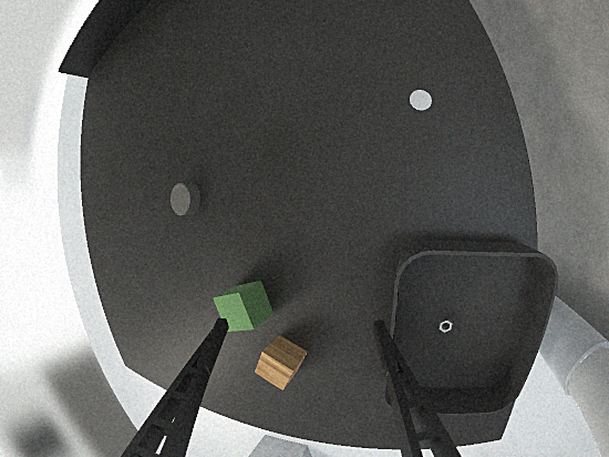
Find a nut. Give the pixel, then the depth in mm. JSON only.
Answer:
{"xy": [445, 321], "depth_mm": 212}

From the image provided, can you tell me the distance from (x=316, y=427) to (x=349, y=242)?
0.308 metres

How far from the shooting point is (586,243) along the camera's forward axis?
0.695 feet

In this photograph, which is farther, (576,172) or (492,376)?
(576,172)

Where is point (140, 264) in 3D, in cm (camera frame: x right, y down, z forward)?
(-32.9, 7.2, 42.4)

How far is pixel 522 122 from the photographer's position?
1.205 feet

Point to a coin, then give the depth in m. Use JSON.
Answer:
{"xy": [420, 100], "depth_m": 0.203}

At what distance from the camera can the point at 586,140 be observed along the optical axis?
0.176m

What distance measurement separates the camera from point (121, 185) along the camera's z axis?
42.7 cm

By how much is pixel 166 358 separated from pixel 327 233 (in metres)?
0.472

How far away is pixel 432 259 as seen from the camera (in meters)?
0.218

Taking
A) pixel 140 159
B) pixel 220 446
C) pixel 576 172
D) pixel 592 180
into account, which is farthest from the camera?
pixel 220 446

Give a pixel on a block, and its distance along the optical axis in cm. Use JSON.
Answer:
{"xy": [244, 306], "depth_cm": 26.2}

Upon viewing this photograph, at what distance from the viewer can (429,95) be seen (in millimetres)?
198

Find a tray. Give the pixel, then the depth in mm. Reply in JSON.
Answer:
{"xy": [481, 317], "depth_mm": 202}

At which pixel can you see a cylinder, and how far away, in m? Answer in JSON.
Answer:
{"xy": [185, 199], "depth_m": 0.310}

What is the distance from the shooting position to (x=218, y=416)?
4.833ft

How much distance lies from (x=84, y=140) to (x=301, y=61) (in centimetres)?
73.7

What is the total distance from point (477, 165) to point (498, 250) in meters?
0.083

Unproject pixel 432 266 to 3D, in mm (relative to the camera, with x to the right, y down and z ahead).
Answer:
(124, 38, 219)

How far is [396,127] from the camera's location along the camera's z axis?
0.716 feet

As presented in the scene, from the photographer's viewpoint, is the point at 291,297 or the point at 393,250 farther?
the point at 291,297
